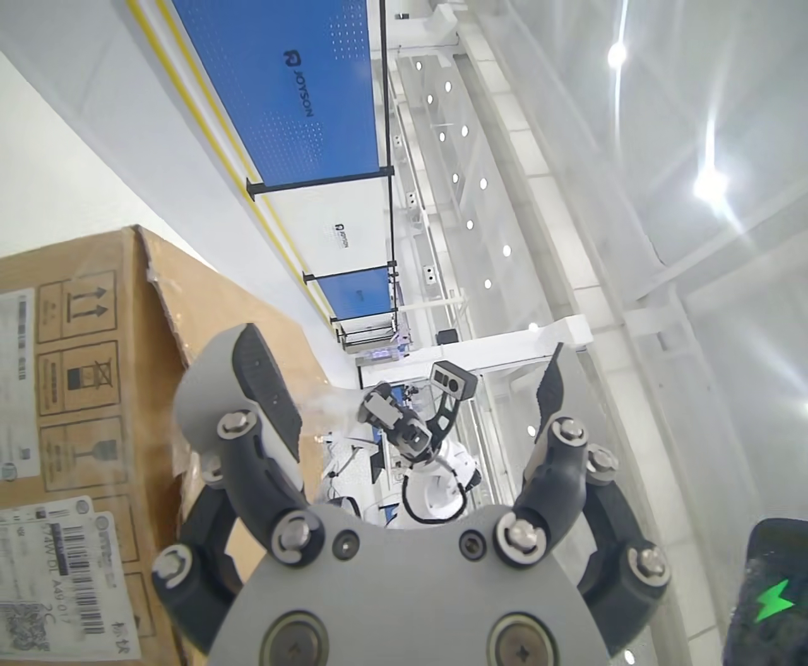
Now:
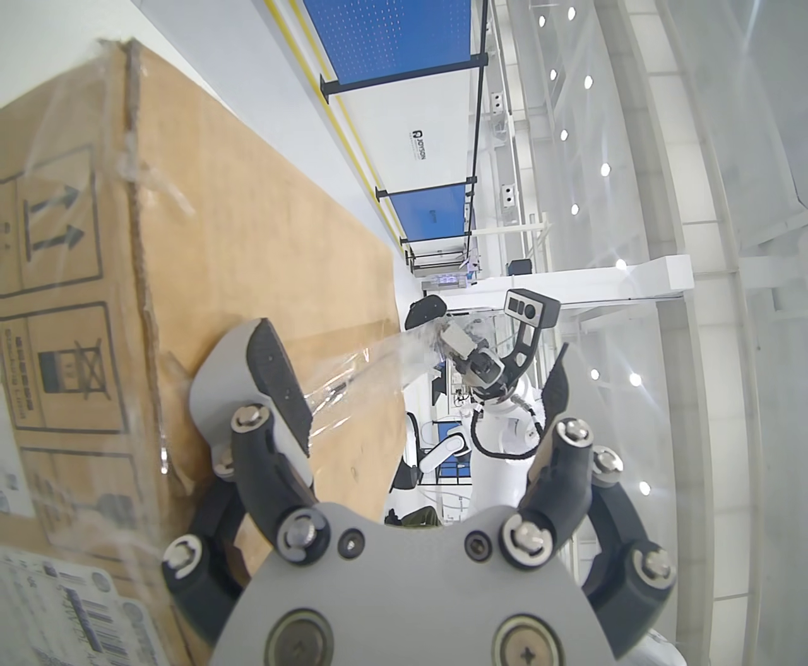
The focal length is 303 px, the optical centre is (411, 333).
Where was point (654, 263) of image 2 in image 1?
[558, 324]
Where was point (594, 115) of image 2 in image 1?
[490, 209]
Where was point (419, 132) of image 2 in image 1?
[341, 226]
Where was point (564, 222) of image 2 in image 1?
[480, 295]
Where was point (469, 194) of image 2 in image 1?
[393, 275]
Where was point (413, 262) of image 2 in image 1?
[344, 340]
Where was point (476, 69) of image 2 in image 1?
[385, 177]
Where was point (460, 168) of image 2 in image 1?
[380, 253]
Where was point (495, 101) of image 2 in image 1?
[409, 199]
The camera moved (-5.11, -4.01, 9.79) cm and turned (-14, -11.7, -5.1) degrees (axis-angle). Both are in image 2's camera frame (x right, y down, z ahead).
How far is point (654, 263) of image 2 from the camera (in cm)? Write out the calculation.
In image 1: (558, 324)
Lens distortion: too large to triangulate
Depth by eye ≈ 609.8 cm
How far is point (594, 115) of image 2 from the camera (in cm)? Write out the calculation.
In image 1: (490, 209)
Lens distortion: too large to triangulate
Depth by eye ≈ 682.6 cm
